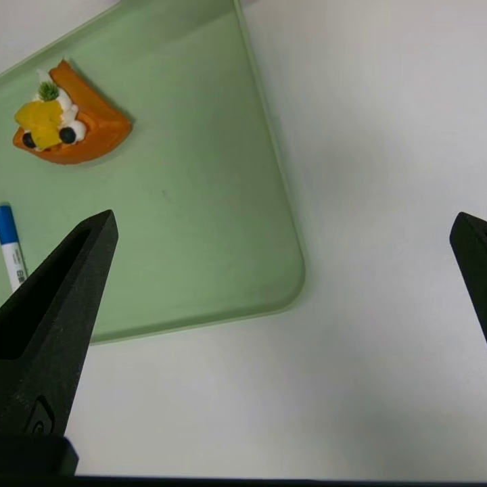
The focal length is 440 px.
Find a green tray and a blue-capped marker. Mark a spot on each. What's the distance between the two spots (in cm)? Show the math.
Green tray: pixel (188, 181), depth ≈ 35.8 cm
Blue-capped marker: pixel (1, 212), depth ≈ 43.0 cm
Offset in the image plane ≈ 19.4 cm
Depth offset = 43.0 - 35.8 = 7.2 cm
Total distance = √(offset in the image plane² + depth offset²) = √(19.4² + 7.2²) = 20.7 cm
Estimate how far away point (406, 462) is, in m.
0.320
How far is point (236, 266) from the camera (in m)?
0.352
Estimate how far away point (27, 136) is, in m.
0.353
